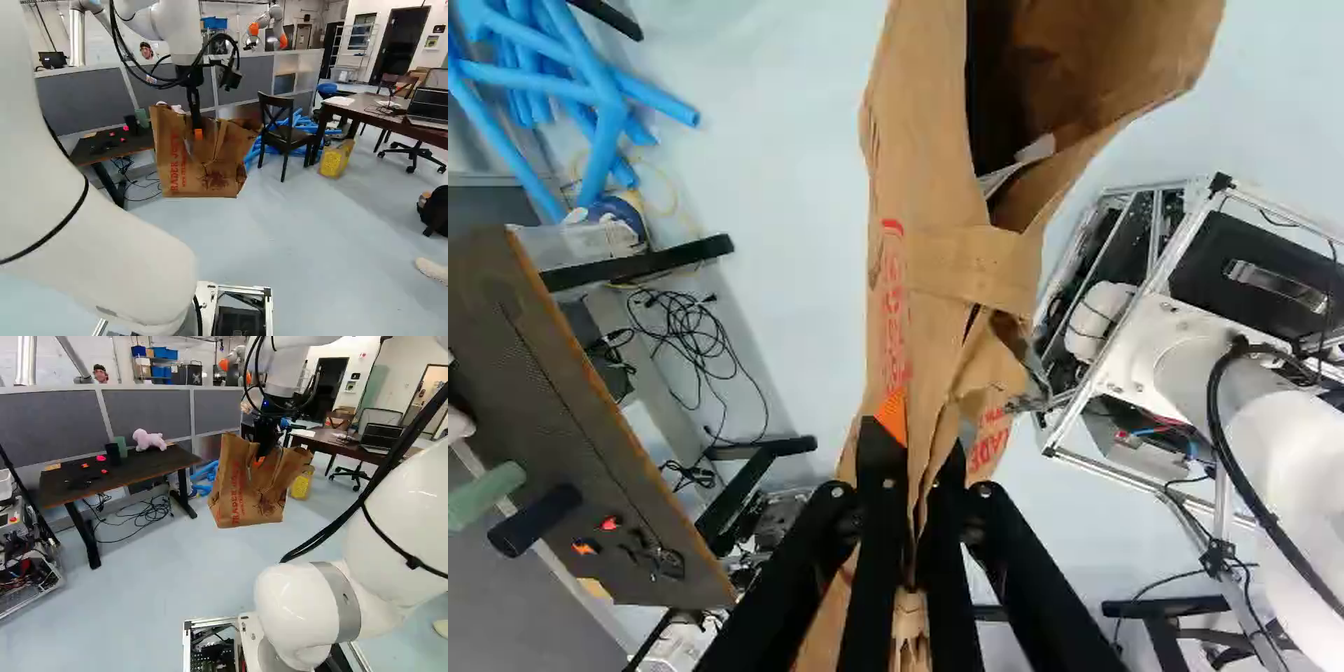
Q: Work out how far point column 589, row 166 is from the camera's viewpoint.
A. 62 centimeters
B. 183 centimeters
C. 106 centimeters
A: C
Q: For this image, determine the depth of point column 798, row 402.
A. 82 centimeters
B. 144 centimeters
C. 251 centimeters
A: B
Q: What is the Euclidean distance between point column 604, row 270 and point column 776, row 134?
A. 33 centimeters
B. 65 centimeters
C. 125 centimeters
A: B
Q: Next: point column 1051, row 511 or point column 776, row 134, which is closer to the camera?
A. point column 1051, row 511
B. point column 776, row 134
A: B
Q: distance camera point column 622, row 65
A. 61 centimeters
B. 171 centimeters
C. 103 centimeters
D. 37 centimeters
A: C
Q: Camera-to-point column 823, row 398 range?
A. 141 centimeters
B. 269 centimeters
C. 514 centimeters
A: A
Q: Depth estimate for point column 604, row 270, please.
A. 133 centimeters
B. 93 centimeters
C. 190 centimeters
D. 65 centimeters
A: B
